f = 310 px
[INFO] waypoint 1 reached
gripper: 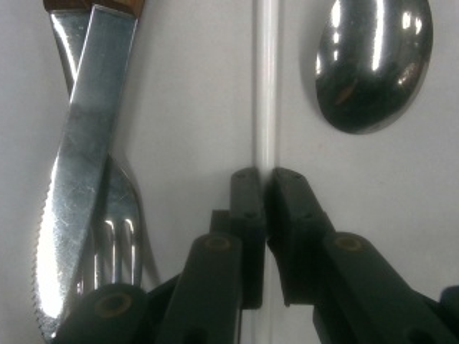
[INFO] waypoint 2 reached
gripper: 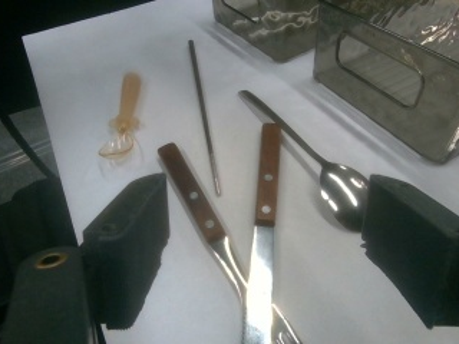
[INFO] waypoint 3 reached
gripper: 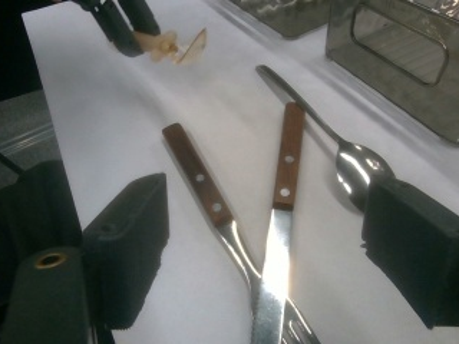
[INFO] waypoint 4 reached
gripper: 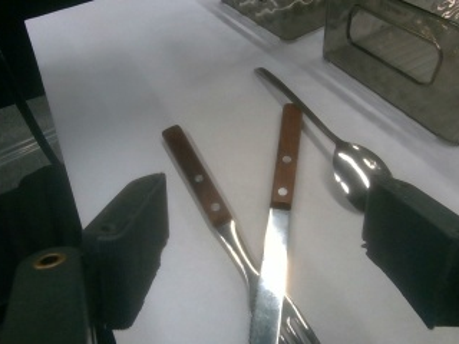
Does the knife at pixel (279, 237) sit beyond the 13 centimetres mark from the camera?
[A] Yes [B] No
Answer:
A
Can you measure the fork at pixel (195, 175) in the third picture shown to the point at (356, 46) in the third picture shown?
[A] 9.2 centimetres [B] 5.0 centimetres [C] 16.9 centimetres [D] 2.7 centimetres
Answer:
C
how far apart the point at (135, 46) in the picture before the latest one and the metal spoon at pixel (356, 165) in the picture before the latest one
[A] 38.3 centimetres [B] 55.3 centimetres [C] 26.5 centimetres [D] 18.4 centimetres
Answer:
D
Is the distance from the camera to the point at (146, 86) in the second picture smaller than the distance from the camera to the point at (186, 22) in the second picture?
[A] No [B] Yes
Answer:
B
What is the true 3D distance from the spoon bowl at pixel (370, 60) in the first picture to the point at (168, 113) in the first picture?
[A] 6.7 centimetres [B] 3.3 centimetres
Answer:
A
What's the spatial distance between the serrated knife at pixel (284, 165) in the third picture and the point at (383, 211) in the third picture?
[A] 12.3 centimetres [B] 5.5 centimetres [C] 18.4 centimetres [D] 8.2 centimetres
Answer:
A
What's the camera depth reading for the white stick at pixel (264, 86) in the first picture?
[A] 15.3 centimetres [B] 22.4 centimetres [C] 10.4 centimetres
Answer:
C
